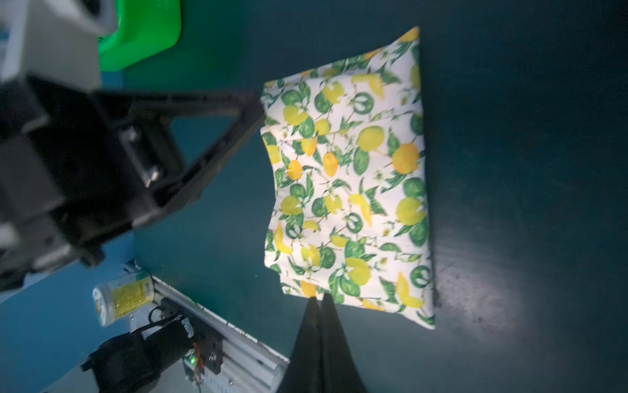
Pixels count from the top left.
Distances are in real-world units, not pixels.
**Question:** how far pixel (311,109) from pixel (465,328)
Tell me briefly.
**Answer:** Roughly 24.0 centimetres in a straight line.

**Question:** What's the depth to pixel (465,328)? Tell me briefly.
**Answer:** 19.5 centimetres, roughly.

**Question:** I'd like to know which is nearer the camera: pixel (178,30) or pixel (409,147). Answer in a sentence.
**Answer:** Pretty sure it's pixel (409,147).

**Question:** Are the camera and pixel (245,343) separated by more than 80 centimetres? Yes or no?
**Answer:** no

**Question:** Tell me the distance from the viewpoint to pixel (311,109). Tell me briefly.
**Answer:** Approximately 23.2 centimetres.

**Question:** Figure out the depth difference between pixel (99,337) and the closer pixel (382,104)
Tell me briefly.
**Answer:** 39.2 centimetres farther.

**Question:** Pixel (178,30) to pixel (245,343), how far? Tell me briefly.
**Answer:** About 50.3 centimetres.

